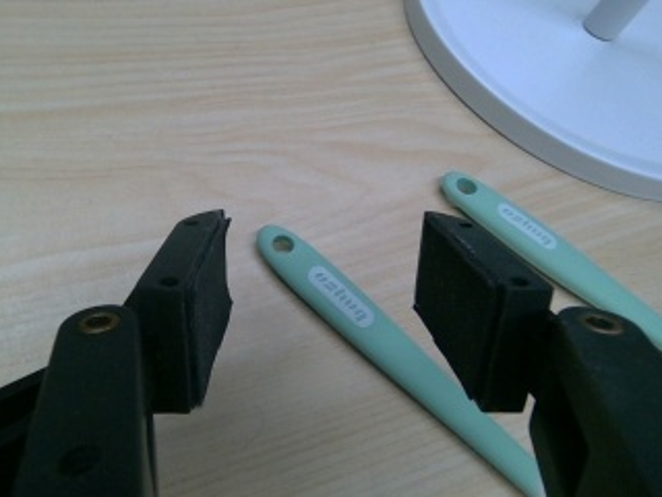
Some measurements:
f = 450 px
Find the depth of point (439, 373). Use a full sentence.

Seen from the camera, point (439, 373) lies at a depth of 5 inches.

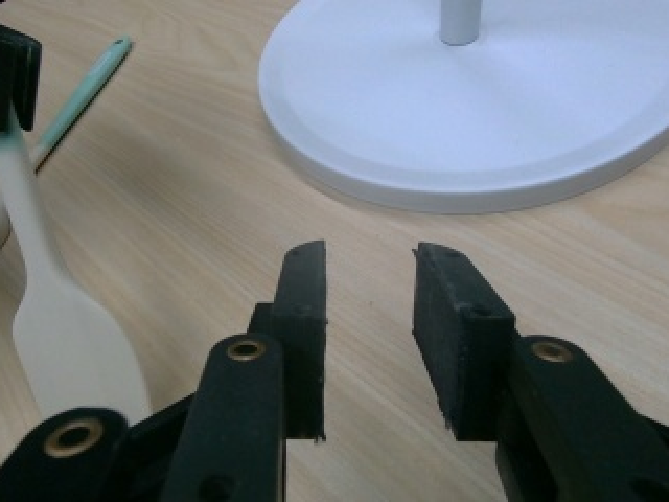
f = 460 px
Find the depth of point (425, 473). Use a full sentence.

Seen from the camera, point (425, 473) lies at a depth of 5 inches.

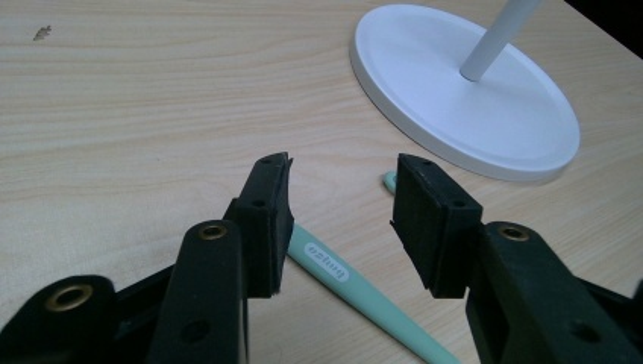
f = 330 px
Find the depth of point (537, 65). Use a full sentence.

Seen from the camera, point (537, 65) lies at a depth of 13 inches.

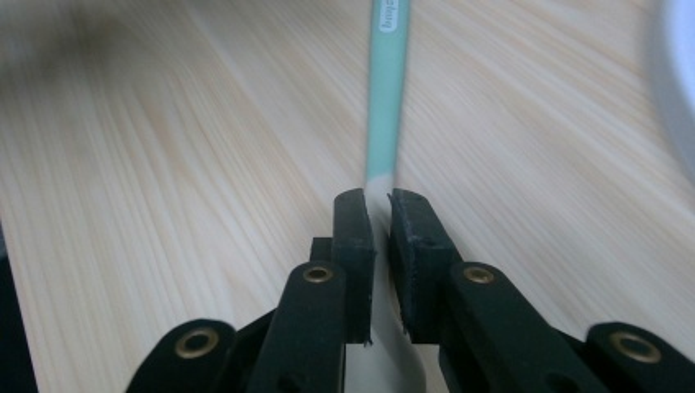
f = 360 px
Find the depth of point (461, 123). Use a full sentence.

Seen from the camera, point (461, 123) lies at a depth of 5 inches.

